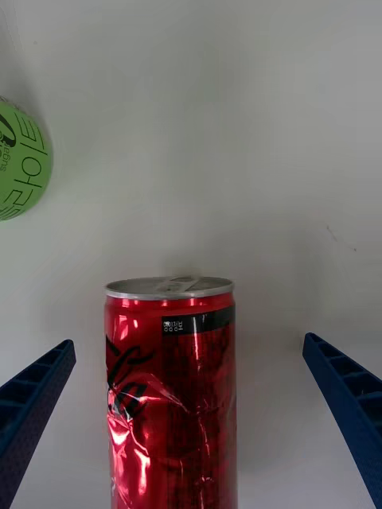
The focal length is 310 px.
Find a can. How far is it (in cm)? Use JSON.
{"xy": [171, 390], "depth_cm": 10.4}
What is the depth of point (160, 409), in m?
0.105
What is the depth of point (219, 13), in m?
0.146
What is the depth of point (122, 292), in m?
0.109
